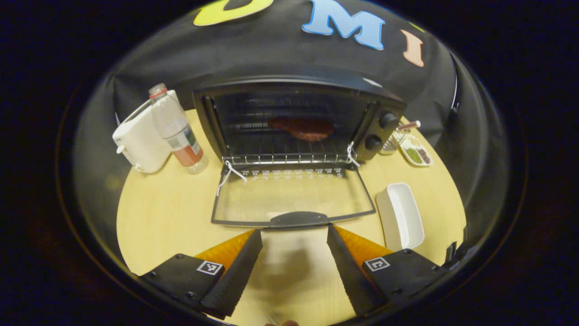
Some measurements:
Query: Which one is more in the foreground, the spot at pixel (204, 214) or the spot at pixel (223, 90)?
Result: the spot at pixel (223, 90)
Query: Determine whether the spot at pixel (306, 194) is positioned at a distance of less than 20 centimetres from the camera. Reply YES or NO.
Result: NO
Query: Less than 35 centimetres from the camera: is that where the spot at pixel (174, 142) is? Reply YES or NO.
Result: YES
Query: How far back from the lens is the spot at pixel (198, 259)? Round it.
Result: 6 centimetres
